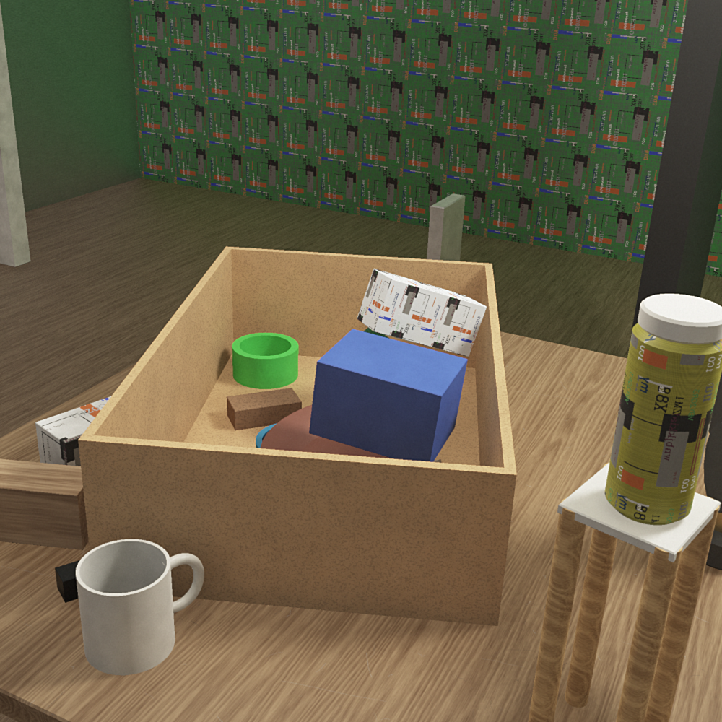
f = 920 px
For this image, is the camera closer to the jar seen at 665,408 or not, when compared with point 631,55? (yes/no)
yes
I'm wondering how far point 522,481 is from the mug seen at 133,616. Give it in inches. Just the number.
20.7
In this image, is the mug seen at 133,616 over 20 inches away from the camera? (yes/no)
yes
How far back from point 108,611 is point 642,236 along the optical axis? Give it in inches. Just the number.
131.6
